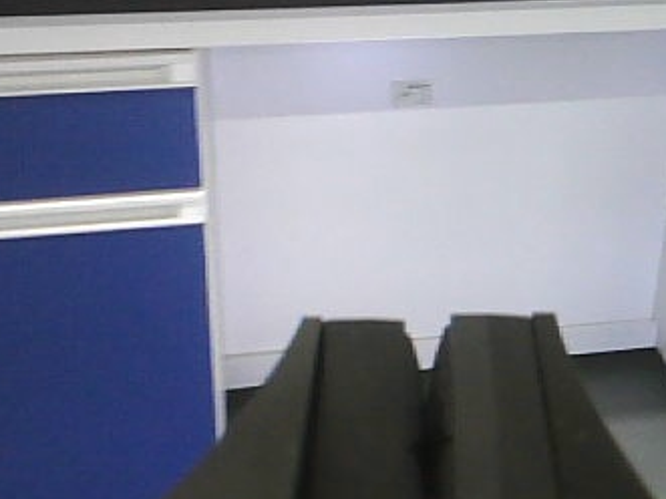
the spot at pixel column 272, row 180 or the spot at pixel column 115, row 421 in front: spot at pixel column 115, row 421
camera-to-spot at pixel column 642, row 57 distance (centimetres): 136.6
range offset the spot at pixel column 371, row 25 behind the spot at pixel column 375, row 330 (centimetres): 80.3
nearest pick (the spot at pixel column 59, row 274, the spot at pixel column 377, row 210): spot at pixel column 59, row 274
